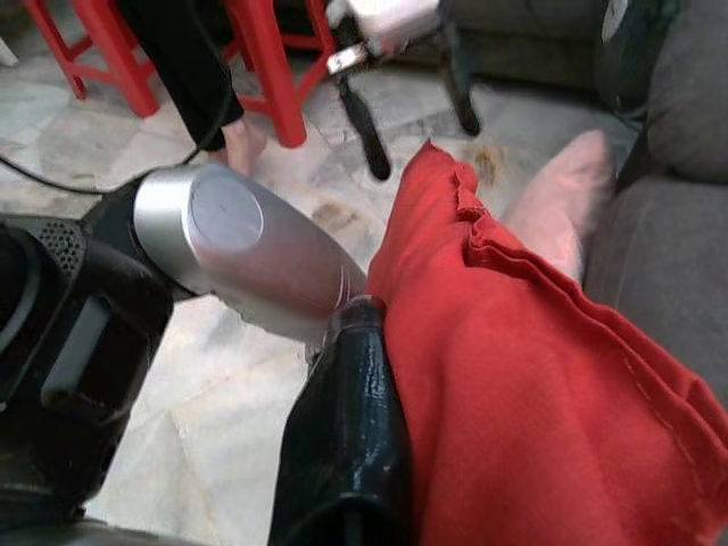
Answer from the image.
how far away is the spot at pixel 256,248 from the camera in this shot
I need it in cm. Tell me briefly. Roughly 30.6 cm from the viewpoint.
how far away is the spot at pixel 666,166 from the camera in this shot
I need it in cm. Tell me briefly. Roughly 57.4 cm from the viewpoint.
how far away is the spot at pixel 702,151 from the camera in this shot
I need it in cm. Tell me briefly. Roughly 52.7 cm from the viewpoint.
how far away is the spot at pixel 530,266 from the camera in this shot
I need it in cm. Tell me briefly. Roughly 8.1 cm from the viewpoint.
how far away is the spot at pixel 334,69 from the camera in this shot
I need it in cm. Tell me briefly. Roughly 30.1 cm from the viewpoint.
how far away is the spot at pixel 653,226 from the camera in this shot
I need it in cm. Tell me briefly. Roughly 55.9 cm from the viewpoint.
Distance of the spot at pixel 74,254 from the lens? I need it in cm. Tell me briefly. About 21.7 cm.
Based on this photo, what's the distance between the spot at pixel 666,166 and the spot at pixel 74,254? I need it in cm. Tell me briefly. About 63.9 cm apart.
